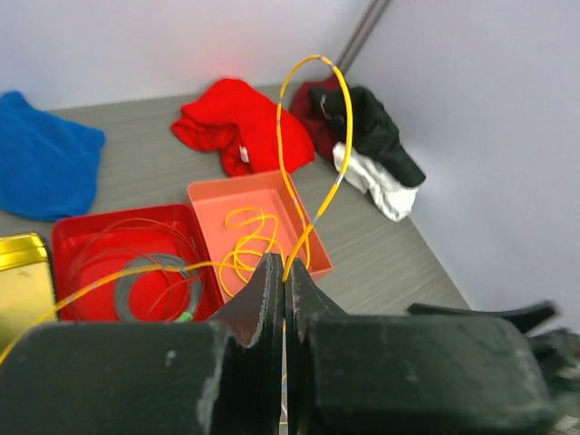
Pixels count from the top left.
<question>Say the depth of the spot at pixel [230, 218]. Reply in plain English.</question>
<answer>I'd estimate 61.1cm.</answer>
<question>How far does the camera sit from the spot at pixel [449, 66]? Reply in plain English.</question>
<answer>Around 66.3cm.</answer>
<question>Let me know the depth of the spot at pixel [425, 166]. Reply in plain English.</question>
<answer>Roughly 76.6cm.</answer>
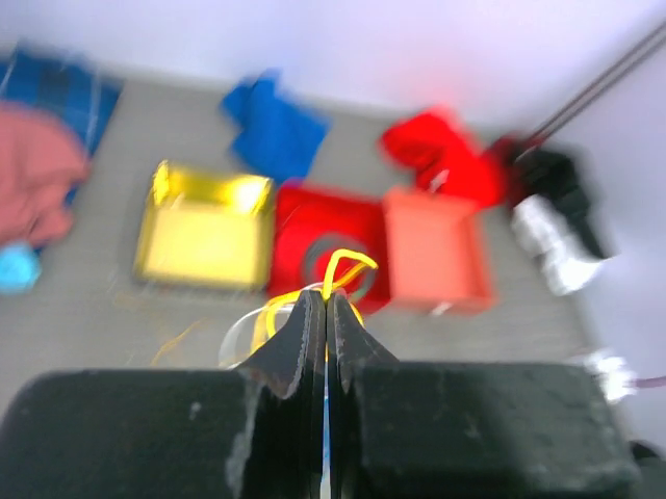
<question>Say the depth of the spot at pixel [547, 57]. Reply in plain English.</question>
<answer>I'd estimate 78.4cm.</answer>
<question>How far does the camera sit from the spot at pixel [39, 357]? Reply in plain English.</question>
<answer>Around 47.1cm.</answer>
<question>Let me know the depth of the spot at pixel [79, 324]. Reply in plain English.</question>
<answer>Roughly 49.9cm.</answer>
